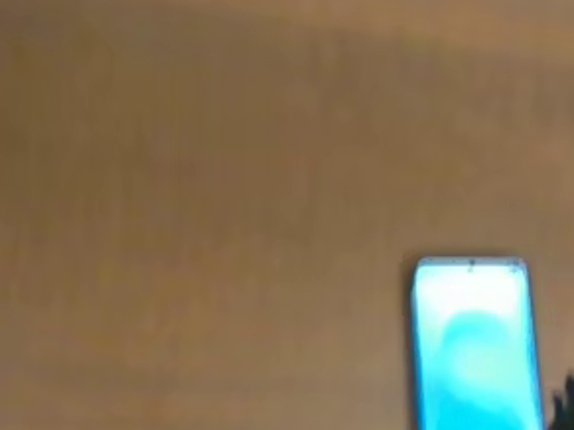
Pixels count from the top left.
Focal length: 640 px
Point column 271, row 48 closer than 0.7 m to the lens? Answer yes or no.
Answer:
yes
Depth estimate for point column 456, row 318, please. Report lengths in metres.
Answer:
approximately 0.392 m
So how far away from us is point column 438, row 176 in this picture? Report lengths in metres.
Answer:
approximately 0.417 m
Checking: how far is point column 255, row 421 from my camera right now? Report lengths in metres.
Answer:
approximately 0.368 m
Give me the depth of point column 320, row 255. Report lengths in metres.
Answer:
approximately 0.394 m
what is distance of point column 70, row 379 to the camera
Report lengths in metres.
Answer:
approximately 0.358 m
